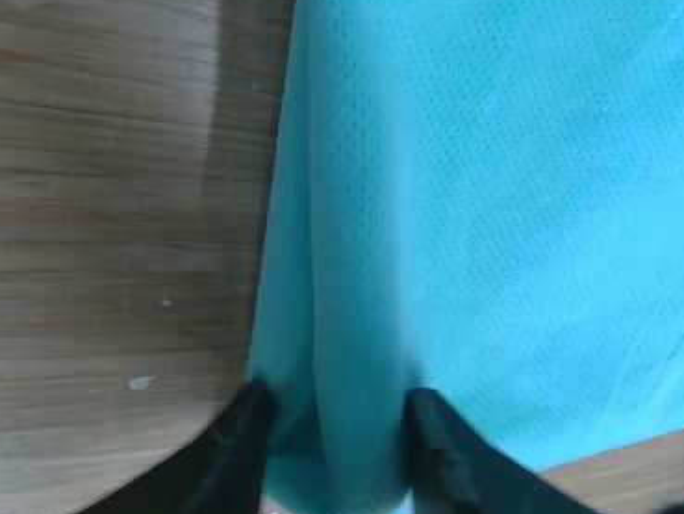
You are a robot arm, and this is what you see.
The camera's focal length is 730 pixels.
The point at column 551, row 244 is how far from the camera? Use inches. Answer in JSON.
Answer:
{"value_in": 6.0}
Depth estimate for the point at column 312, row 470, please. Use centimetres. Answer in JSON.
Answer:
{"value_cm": 14.0}
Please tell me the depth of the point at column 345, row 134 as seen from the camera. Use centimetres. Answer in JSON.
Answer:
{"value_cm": 12.0}
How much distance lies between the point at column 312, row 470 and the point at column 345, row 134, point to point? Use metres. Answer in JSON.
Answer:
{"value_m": 0.065}
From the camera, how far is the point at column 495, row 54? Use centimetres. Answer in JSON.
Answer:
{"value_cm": 12.9}
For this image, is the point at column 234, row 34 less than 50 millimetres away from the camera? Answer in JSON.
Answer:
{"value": false}
